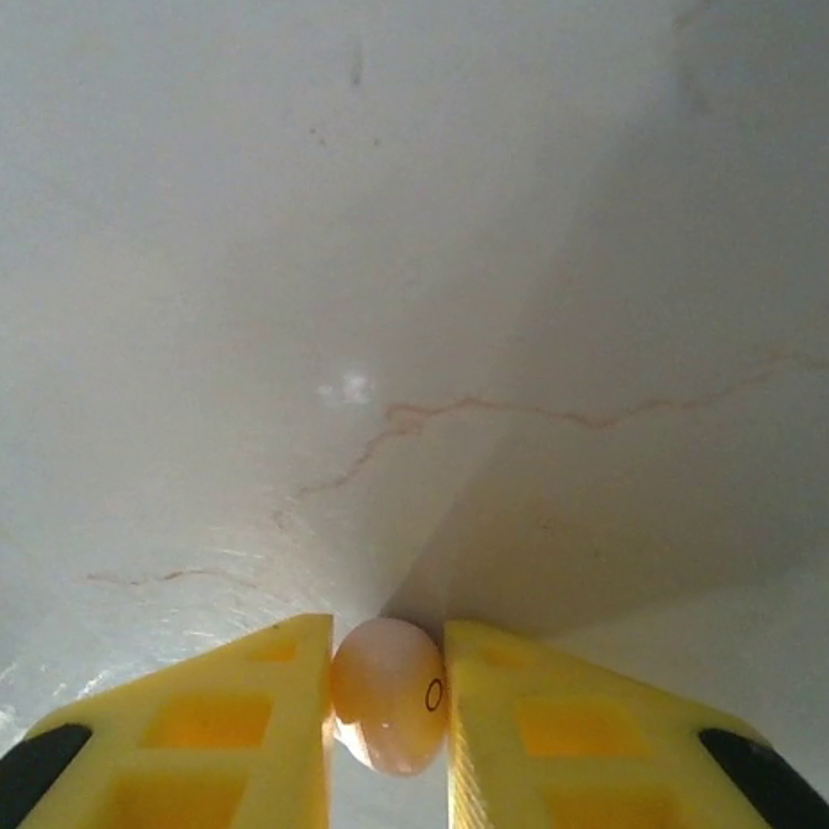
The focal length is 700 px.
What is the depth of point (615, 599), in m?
0.08
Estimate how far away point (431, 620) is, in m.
0.09
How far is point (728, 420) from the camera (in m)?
0.06
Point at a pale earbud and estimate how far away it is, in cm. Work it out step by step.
Location: (388, 703)
Opposite edges: (388, 617), (388, 774)
Size in pixels = 774 - 617 = 157 px
Actual size ≈ 1.9 cm
Depth = focal length · actual size / size in pixels = 700 · 1.9 / 157 = 8.5 cm
